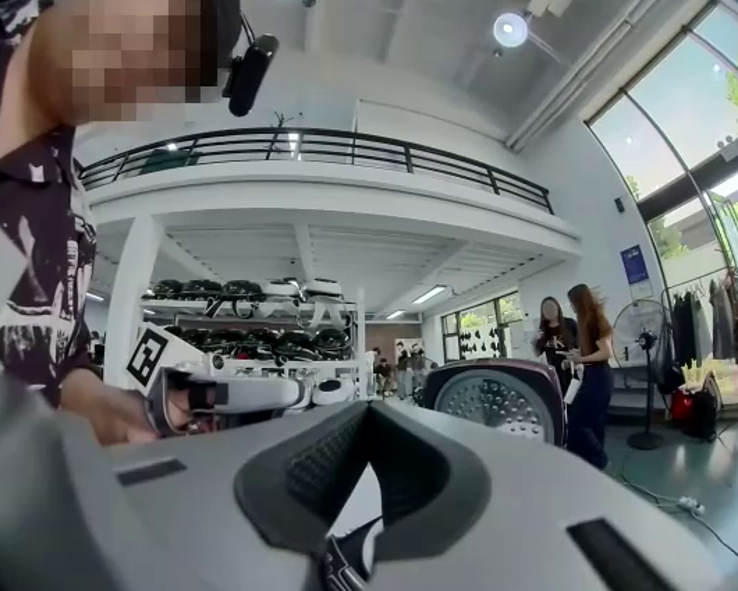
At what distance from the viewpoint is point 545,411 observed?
0.231m

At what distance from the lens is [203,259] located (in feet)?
9.260

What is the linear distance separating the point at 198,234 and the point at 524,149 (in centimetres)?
569.1

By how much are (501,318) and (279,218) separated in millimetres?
4674

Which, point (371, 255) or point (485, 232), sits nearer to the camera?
point (485, 232)

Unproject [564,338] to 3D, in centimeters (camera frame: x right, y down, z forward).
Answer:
(191.4, 41.1, 157.4)

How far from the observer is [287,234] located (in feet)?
7.989

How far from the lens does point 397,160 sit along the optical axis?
7.363 ft

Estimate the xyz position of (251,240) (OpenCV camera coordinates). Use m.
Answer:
(-1.520, -0.712, 2.486)

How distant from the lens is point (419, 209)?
6.131 ft

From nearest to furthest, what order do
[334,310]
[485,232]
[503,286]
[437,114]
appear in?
1. [334,310]
2. [485,232]
3. [437,114]
4. [503,286]

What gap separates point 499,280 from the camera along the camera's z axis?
12.871 ft

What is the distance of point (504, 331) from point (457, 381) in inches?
187.38

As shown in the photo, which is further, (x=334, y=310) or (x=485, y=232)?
(x=485, y=232)

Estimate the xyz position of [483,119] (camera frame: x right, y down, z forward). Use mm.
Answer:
(2067, -3245, 2878)

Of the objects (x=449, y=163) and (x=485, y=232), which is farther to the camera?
(x=449, y=163)

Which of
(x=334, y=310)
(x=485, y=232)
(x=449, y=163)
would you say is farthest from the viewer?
(x=449, y=163)

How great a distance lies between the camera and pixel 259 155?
6.645 ft

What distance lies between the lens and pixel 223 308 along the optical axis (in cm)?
136.6

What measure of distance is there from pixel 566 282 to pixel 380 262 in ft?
9.810

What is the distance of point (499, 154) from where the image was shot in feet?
9.744

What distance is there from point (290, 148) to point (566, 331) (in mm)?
3538

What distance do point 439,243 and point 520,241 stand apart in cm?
102.9
